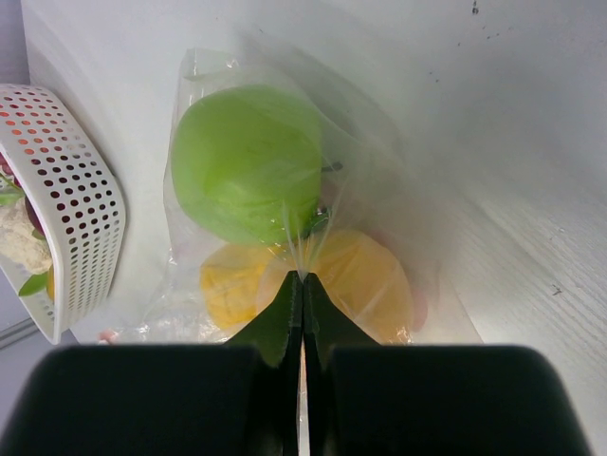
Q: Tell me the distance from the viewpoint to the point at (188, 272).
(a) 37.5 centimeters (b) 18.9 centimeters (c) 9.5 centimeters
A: (a)
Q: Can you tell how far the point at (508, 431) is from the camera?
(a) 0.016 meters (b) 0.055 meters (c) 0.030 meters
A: (c)
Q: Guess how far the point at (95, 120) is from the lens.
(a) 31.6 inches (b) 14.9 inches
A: (b)
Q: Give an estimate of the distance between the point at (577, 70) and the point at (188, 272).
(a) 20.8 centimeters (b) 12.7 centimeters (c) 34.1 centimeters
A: (c)
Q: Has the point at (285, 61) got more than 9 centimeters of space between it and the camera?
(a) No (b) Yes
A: (b)
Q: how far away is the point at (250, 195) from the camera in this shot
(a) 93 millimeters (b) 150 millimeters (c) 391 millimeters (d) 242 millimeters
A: (b)
